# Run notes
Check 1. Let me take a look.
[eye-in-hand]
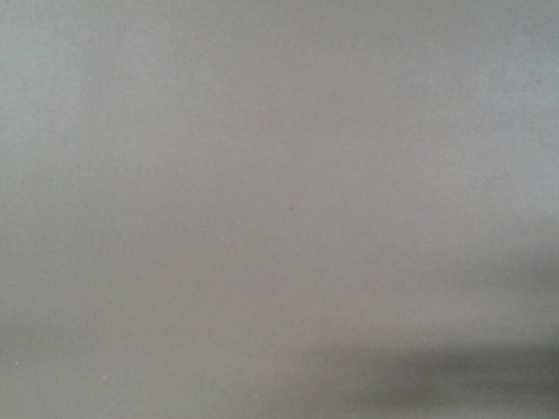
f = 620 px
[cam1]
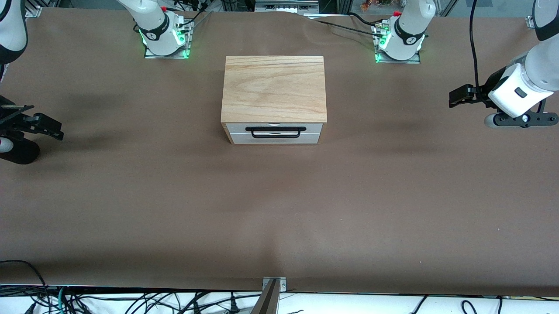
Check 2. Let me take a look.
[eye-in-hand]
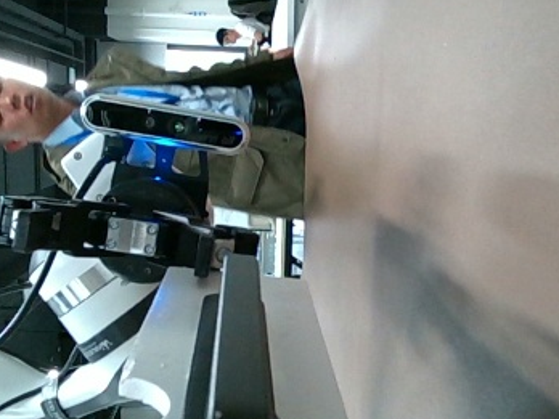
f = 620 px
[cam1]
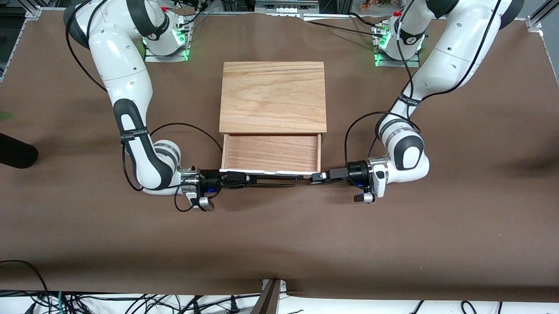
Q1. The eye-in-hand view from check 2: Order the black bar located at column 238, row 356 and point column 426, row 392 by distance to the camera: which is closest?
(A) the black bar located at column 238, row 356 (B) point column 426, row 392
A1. (A)

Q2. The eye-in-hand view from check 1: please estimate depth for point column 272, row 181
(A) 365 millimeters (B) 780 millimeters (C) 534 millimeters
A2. (C)

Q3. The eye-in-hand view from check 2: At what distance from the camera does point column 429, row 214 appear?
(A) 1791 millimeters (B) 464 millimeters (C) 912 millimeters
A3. (B)

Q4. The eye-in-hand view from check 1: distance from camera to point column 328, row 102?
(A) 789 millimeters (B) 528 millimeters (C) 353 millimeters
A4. (B)

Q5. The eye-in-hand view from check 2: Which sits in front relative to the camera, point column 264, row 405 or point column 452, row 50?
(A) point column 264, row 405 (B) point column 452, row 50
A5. (A)

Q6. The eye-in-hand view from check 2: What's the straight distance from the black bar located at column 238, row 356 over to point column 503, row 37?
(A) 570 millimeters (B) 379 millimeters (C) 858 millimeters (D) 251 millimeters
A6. (D)

